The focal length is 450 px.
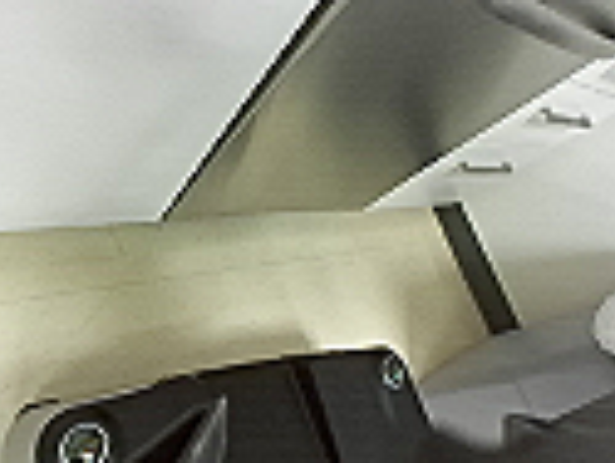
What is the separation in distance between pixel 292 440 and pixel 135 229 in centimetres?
55.9

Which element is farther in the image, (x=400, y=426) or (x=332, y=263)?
(x=332, y=263)

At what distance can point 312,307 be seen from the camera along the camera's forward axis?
1160 mm

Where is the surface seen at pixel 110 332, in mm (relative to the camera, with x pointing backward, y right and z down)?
(-850, -382, 196)

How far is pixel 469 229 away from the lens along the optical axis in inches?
59.88

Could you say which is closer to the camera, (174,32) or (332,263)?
(174,32)

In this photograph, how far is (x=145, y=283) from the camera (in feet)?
3.051

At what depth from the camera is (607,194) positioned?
4.029 ft

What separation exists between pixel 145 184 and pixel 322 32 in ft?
1.342

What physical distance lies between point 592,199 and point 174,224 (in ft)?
3.659

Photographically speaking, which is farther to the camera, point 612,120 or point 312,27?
point 612,120

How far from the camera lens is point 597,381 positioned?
0.877 metres

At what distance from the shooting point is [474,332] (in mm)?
1494

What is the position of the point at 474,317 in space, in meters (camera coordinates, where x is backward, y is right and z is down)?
(-1.529, 0.562, 0.291)

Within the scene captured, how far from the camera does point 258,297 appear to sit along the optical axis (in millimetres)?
1077

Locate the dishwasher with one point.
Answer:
(405, 110)

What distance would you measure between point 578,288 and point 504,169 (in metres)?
0.400

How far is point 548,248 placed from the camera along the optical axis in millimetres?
1351
